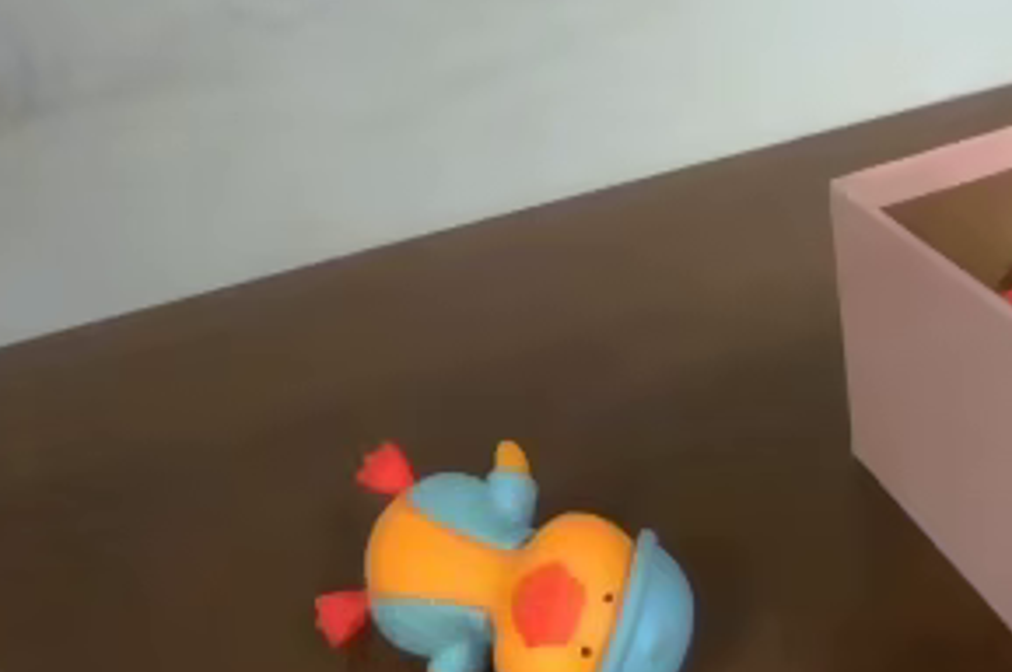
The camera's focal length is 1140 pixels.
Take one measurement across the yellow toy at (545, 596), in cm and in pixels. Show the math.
Actual size: about 9.7 cm
Edge pixels: (369, 539), (689, 643)
Apparent size = sqrt((689 - 369)^2 + (643 - 539)^2) = 336 px
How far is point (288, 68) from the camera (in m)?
0.576
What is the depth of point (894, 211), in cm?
34.4
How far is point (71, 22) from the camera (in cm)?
54.9
